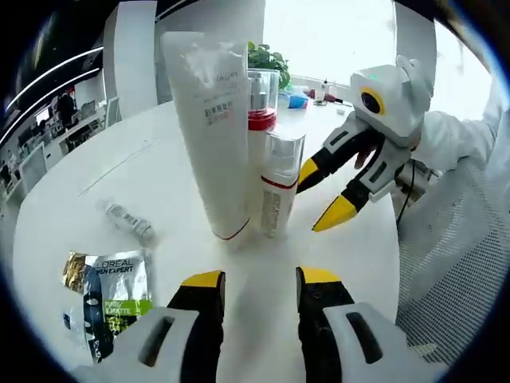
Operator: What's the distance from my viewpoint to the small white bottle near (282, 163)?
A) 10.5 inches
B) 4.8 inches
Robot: B
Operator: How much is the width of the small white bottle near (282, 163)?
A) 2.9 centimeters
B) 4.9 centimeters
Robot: A
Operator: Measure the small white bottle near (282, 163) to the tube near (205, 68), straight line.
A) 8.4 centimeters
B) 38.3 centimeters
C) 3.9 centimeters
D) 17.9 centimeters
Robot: A
